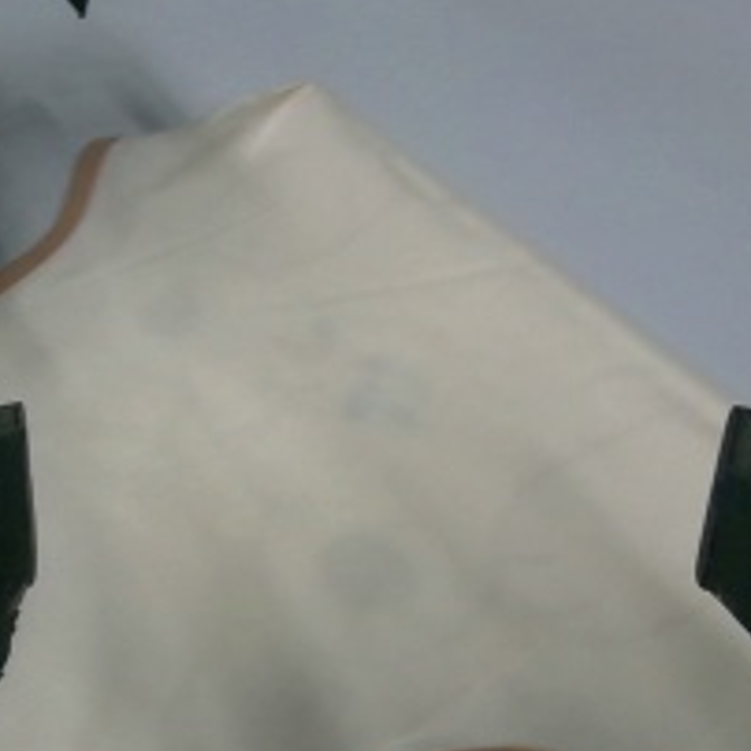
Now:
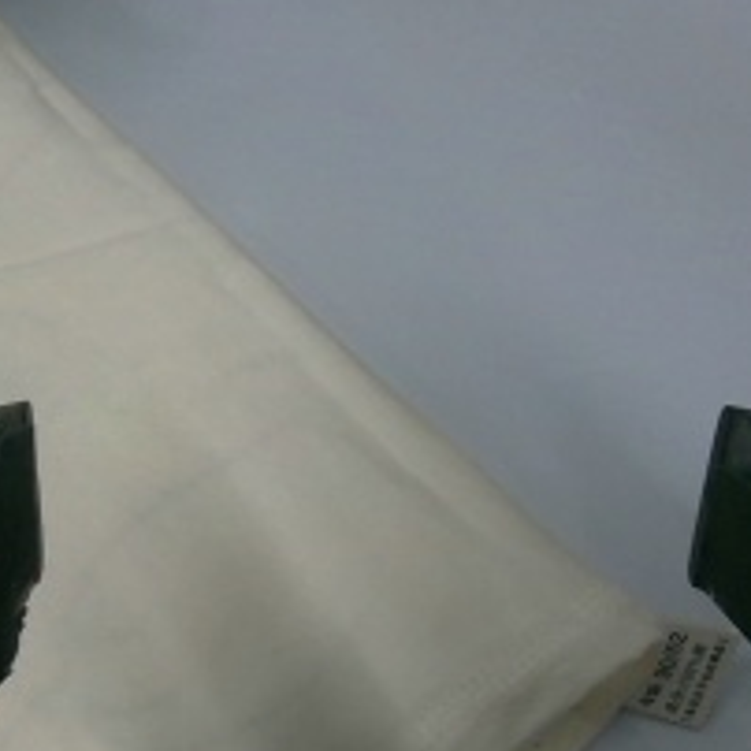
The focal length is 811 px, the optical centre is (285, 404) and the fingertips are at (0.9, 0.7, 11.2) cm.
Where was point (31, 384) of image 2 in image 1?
[428, 376]
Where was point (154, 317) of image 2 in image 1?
[520, 334]
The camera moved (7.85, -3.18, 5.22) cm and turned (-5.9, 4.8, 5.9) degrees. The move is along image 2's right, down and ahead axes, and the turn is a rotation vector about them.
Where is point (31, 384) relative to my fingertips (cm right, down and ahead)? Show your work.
In image 1: (428, 376)
Lens distortion: small
Corrected for the turn = (428, 376) rotated by (5.9, -4.8, -5.9) degrees = (352, 282)
Disparity in x = 352 - 31 = 321 px
Pixels from centre = 352 - 285 = 67 px
Depth = (focal length * move right - pixels from centre * move ahead) / disparity = (811 * 7.85 - 67 * 5.22) / 321 = (6366.35 - 349.74) / 321 = 6016.61 / 321 = 18.7 cm
Right of the camera = (x - centre x) * depth / focal length = (31 - 285) * 18.7 / 811 = -5.9 cm
Down from the camera = (y - centre y) * depth / focal length = (384 - 404) * 18.7 / 811 = -0.5 cm
Offset = (right, down, depth) - fingertips = (-5.9, -0.5, 18.7) - (0.9, 0.7, 11.2) = (-6.8, -1.2, 7.5) cm
Would the fingertips close on that exact spot? no
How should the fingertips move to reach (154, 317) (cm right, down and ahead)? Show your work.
In image 1: (520, 334)
Lens distortion: small
Corrected for the turn = (520, 334) rotated by (5.9, -4.8, -5.9) degrees = (438, 231)
Disparity in x = 438 - 154 = 284 px
Pixels from centre = 438 - 285 = 153 px
Depth = (focal length * move right - pixels from centre * move ahead) / disparity = (811 * 7.85 - 153 * 5.22) / 284 = (6366.35 - 798.66) / 284 = 5567.69 / 284 = 19.6 cm
Right of the camera = (x - centre x) * depth / focal length = (154 - 285) * 19.6 / 811 = -3.2 cm
Down from the camera = (y - centre y) * depth / focal length = (317 - 404) * 19.6 / 811 = -2.1 cm
Offset = (right, down, depth) - fingertips = (-3.2, -2.1, 19.6) - (0.9, 0.7, 11.2) = (-4.1, -2.8, 8.4) cm
Would the fingertips close on that exact spot? no
